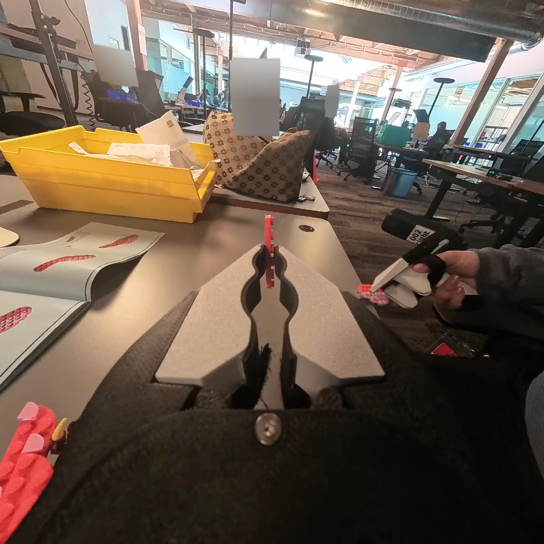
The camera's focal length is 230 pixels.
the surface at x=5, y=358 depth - 18.0 centimetres
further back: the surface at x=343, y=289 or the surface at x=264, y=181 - The surface at x=264, y=181
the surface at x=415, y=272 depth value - 32.2 centimetres
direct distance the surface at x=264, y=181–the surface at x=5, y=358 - 52.8 centimetres
